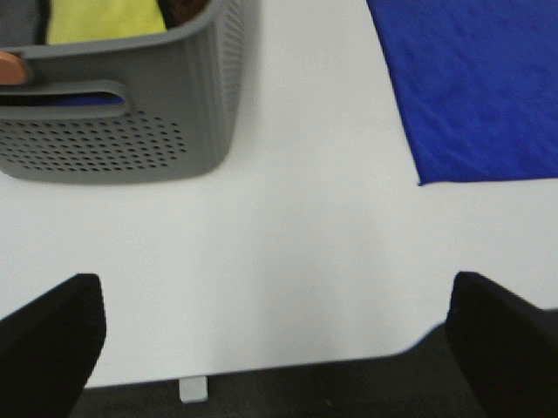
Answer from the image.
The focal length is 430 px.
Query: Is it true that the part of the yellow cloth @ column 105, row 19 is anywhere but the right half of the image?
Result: yes
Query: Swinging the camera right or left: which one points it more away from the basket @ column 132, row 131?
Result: right
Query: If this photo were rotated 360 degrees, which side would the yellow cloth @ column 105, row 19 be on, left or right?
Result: left
